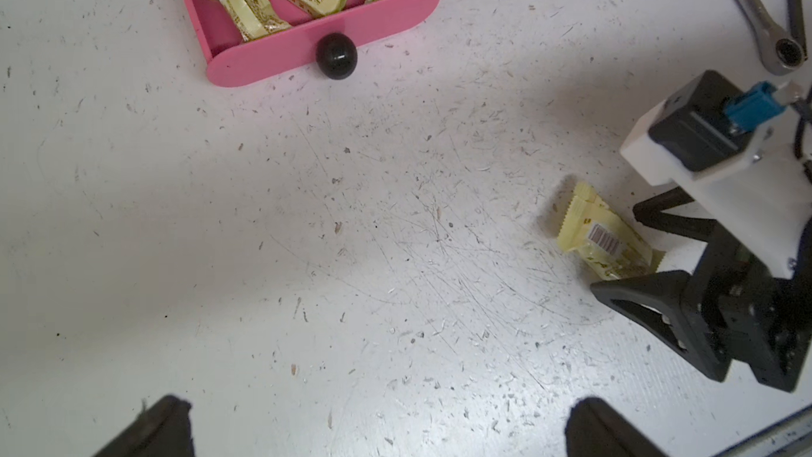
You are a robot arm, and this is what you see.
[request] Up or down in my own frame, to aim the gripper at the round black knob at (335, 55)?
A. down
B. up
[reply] B
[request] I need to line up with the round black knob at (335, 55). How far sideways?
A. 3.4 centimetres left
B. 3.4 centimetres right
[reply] A
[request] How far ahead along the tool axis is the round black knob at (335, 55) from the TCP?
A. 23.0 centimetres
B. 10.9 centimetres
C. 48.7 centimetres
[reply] A
